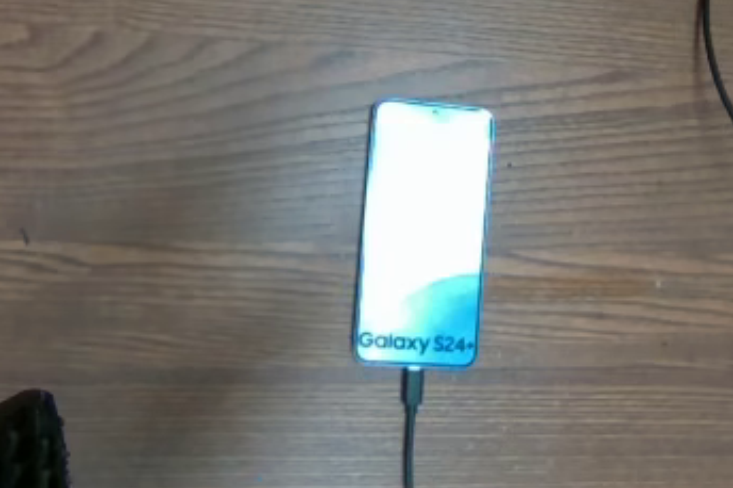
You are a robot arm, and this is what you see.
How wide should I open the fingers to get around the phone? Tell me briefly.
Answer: Approximately 7.4 cm.
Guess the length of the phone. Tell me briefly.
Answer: It comes to about 15.7 cm.
